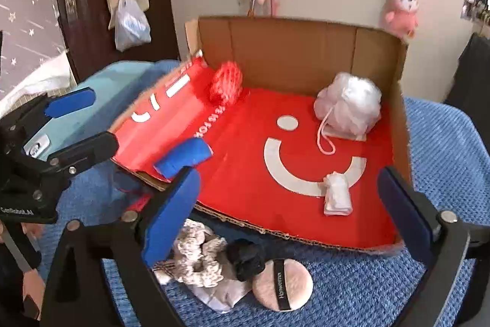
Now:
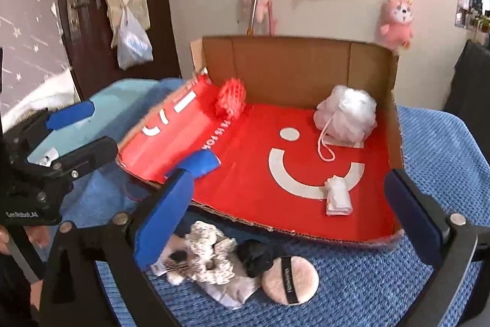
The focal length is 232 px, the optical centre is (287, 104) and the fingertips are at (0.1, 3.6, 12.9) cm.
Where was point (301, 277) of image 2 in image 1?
[294, 282]
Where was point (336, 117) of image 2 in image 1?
[338, 106]
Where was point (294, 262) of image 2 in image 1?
[288, 266]
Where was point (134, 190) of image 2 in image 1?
[122, 181]
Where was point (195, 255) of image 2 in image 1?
[182, 255]
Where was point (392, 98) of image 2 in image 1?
[399, 89]
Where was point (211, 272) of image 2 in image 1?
[198, 274]
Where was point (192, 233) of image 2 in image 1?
[180, 231]
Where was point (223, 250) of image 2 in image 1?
[212, 251]
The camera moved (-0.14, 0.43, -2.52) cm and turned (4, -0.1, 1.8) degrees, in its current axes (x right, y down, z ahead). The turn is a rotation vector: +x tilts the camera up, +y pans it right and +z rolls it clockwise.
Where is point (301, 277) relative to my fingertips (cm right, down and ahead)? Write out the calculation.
In image 1: (294, 282)
Lens distortion: too large to triangulate
Estimated depth ≈ 17.2 cm
Right of the camera ≈ 1.3 cm
Down from the camera ≈ 16.2 cm
Offset = (right, down, depth) − fingertips = (1.3, 16.2, 17.2) − (0.1, 3.6, 12.9) = (1.2, 12.6, 4.3) cm
Between the fingers? no
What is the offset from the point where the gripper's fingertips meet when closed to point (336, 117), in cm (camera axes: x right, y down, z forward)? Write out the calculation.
In image 1: (338, 106)
Lens distortion: small
Corrected for the turn = (338, 106) rotated by (-4, 0.1, -1.8) degrees = (339, 121)
Disparity in y = 121 − 117 = 4 px, too small to triangulate
Estimated depth ≈ 33.5 cm
Right of the camera = (x − centre x) × depth ÷ focal length = (336 − 287) × 33.5 ÷ 232 = 7.1 cm
Down from the camera = (y − centre y) × depth ÷ focal length = (117 − 104) × 33.5 ÷ 232 = 1.9 cm
Offset = (right, down, depth) − fingertips = (7.1, 1.9, 33.5) − (0.1, 3.6, 12.9) = (7.0, -1.7, 20.6) cm
Between the fingers? no
